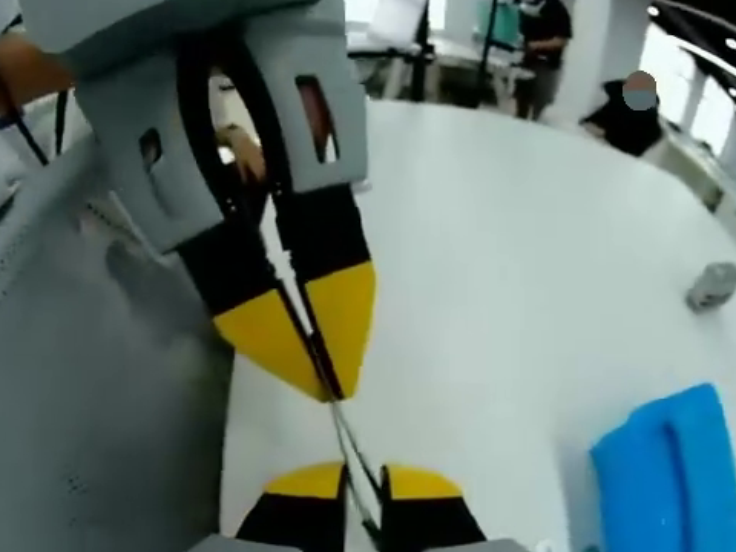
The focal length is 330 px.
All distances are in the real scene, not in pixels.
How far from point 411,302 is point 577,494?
180mm

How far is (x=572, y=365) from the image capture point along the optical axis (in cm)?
20.3

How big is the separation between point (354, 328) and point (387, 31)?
77.2 cm

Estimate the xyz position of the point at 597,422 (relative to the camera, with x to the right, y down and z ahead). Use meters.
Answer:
(0.163, 0.098, 0.171)

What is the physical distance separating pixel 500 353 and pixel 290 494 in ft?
0.586

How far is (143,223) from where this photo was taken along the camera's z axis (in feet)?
0.228

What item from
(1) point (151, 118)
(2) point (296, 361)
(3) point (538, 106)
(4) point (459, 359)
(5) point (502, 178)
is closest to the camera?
(1) point (151, 118)

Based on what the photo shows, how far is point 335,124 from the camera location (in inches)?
3.11

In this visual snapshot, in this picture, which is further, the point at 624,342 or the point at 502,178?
the point at 502,178

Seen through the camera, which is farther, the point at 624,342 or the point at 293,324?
the point at 624,342

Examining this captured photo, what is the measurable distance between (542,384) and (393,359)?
0.350ft

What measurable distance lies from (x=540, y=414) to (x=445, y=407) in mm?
67

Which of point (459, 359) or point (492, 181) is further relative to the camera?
point (492, 181)

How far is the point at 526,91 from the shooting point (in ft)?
5.719

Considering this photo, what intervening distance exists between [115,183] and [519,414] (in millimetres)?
227

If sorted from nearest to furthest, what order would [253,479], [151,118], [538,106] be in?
[151,118]
[253,479]
[538,106]

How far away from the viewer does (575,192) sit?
15.65 inches

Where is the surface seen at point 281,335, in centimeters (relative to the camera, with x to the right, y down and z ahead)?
(-2.5, 1.7, 9.0)

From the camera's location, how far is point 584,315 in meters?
0.238

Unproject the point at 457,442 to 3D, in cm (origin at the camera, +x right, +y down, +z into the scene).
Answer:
(5.2, 9.5, 16.5)

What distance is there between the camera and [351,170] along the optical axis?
0.084m

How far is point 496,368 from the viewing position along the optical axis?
200 mm

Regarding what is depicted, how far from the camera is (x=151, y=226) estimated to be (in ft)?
0.232
